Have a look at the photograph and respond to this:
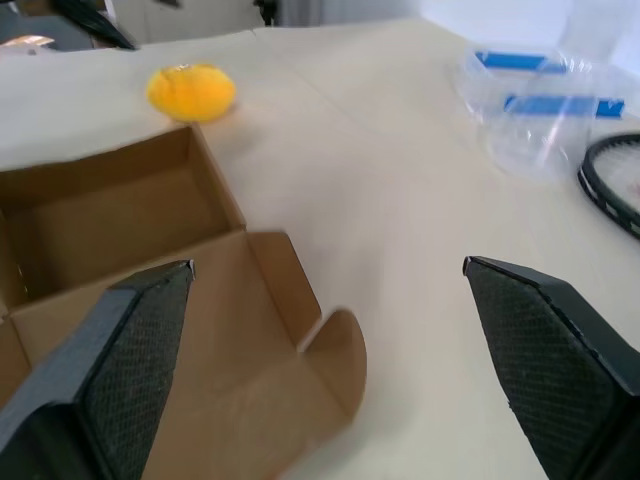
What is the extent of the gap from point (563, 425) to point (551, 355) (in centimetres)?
1.1

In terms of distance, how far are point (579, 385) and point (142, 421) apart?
7.4 centimetres

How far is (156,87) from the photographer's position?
0.409m

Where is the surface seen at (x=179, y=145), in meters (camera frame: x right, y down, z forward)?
(-0.107, -0.075, 0.313)

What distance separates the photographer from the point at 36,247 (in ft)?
0.923

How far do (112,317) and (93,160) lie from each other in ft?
0.881

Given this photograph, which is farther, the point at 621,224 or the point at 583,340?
the point at 621,224

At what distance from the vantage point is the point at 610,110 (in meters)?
0.457

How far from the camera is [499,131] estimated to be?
0.463 metres

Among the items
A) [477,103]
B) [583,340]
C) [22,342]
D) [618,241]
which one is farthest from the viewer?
[477,103]

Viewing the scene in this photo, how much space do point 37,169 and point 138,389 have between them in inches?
10.93

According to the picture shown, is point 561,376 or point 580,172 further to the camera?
point 580,172

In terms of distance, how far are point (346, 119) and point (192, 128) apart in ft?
0.744

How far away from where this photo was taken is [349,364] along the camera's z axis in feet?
0.712

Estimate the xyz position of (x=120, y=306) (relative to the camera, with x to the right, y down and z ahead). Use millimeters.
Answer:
(-35, 12, 70)

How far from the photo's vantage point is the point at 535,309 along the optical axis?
72 mm

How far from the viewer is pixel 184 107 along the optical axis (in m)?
0.410

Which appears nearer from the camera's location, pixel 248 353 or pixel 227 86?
pixel 248 353

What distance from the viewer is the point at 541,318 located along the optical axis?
0.070 m

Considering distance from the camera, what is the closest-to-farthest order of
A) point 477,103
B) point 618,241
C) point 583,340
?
point 583,340 → point 618,241 → point 477,103

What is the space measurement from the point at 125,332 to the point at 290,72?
0.560 m

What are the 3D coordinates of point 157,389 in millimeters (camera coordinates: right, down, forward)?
(-31, 30, 77)

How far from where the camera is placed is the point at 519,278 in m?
0.078
